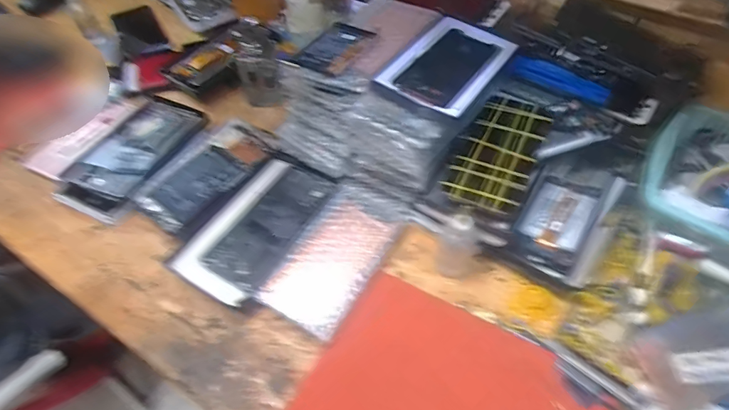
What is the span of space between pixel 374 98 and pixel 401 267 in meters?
0.18

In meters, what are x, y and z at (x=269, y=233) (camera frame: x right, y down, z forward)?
(-0.108, 0.033, 0.501)

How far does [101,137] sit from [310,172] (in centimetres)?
29.2

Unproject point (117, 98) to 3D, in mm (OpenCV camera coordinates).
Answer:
(-371, -160, 661)

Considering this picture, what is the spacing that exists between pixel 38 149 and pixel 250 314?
375 millimetres

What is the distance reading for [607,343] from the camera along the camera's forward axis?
1.391 feet

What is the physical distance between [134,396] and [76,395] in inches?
4.90

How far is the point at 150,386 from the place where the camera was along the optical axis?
1.09 meters

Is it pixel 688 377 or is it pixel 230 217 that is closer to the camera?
pixel 688 377

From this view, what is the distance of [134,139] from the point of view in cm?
57.6

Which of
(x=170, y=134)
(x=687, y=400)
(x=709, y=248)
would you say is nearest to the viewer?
(x=687, y=400)

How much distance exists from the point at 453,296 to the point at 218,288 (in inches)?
9.53

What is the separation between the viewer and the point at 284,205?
0.52m

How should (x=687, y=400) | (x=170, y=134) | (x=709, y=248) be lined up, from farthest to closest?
1. (x=170, y=134)
2. (x=709, y=248)
3. (x=687, y=400)

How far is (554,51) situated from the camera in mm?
506

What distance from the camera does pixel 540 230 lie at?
1.554ft

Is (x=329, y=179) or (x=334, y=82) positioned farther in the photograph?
(x=329, y=179)

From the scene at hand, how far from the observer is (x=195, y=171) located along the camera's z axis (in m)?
0.53

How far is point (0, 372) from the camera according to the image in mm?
664

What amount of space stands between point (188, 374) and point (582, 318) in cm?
38.3

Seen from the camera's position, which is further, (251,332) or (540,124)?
(540,124)

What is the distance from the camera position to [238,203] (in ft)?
1.70

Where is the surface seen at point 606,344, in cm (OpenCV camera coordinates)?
(23.2, 13.4, 42.4)
